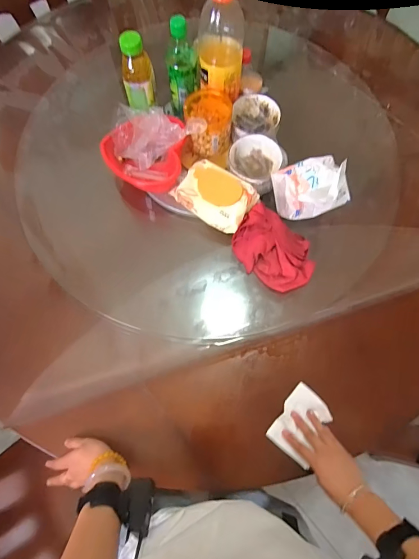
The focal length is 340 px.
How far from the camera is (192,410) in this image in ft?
2.065

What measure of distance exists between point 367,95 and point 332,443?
81.6cm

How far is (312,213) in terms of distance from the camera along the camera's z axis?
0.682 m

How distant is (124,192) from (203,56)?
344 millimetres

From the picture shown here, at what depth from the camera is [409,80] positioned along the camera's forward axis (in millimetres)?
856

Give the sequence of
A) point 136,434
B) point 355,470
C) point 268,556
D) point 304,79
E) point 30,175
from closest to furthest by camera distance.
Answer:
point 268,556, point 355,470, point 136,434, point 30,175, point 304,79

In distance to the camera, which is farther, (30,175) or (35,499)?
(35,499)

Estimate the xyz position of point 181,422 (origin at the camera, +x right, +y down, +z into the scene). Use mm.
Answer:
(-51, 259, 622)

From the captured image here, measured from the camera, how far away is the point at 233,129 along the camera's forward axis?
29.10 inches

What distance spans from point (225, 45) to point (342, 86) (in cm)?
39.6

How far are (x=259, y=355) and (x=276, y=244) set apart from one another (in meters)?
0.216

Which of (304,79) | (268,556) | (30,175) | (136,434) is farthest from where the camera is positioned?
(304,79)

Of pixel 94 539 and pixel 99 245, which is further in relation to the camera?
pixel 99 245

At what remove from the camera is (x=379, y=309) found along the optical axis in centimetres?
68.4

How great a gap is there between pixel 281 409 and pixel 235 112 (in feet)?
2.040

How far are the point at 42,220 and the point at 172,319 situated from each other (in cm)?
37.5

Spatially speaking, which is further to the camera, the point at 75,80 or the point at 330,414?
the point at 75,80

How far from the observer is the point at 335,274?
2.241 feet

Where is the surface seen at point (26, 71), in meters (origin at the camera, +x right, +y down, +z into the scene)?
(-0.484, -0.551, 0.905)

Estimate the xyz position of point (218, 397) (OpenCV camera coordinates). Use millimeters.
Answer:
(17, 221, 641)

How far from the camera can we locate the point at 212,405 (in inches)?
25.02

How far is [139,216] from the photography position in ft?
2.831

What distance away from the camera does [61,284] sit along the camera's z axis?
0.696 metres
